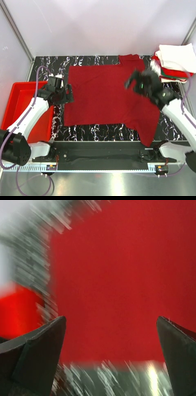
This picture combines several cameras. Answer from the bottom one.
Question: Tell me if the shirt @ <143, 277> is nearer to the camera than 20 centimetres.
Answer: No.

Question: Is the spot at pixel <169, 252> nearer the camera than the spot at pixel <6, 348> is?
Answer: No.

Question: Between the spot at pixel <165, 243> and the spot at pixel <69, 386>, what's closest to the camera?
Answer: The spot at pixel <165, 243>.

